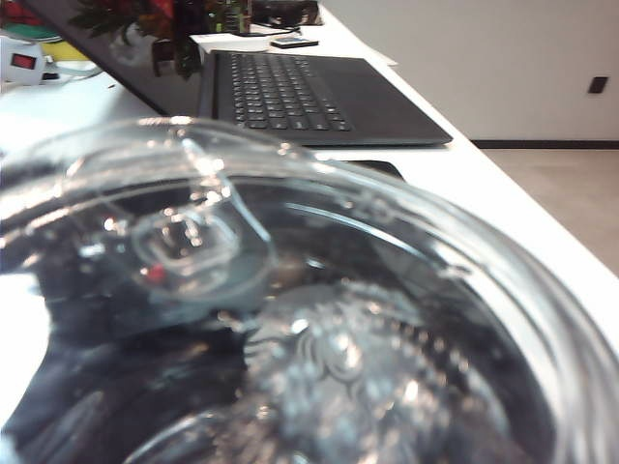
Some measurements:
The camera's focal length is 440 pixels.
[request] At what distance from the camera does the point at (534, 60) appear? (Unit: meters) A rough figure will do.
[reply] Along the camera's viewing axis, the point at (534, 60) is 2.04 m out.
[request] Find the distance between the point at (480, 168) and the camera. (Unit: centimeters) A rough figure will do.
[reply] The depth of the point at (480, 168) is 36 cm.
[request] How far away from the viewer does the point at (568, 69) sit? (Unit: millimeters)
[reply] Looking through the camera, the point at (568, 69) is about 2108 mm away.
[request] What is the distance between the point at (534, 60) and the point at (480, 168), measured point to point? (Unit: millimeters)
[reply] The distance from the point at (534, 60) to the point at (480, 168) is 2040 mm.
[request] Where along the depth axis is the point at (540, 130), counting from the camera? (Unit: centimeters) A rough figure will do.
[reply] In this image, the depth of the point at (540, 130) is roughly 227 cm.
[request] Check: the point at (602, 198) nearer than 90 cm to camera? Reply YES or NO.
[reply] NO
